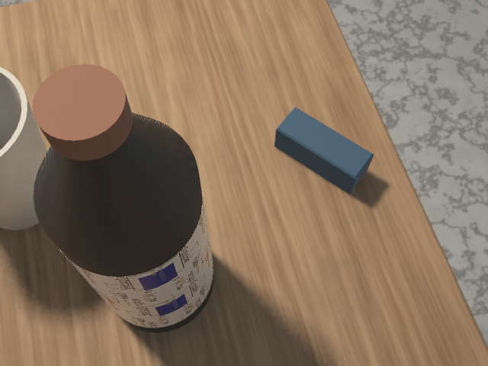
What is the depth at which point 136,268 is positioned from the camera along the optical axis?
22.8 cm

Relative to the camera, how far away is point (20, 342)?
0.337 metres

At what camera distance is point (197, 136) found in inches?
15.89

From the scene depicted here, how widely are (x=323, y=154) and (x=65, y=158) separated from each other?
20.9 centimetres

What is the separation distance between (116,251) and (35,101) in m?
0.066

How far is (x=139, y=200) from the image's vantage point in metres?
0.206

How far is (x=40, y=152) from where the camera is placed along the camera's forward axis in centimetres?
32.6

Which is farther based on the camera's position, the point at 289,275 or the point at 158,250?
the point at 289,275

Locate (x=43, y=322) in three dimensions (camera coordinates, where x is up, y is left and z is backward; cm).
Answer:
(-8.7, 12.5, -34.3)

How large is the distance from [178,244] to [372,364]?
167mm

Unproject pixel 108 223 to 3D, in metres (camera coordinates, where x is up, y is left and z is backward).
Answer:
(-0.015, 0.051, -0.206)

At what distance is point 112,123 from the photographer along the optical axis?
175mm

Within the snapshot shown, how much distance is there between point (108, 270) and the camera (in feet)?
0.745

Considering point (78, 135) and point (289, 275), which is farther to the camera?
point (289, 275)

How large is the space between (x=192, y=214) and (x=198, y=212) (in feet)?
0.037

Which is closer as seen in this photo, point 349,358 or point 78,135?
point 78,135

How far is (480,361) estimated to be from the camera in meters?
0.333

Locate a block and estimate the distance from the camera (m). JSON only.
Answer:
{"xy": [322, 150], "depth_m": 0.368}
